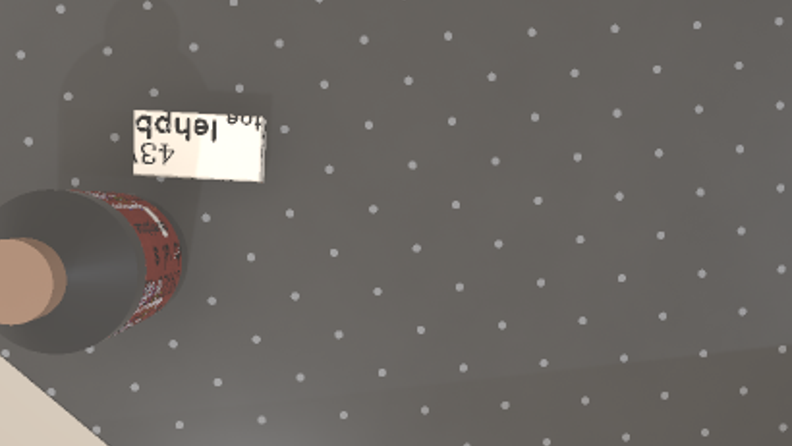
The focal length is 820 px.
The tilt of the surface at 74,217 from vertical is 37°.
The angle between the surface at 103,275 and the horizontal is 53°.
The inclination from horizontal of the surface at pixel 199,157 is 0°.
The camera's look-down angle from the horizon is 88°.
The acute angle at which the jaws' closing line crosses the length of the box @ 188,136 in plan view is 3°.
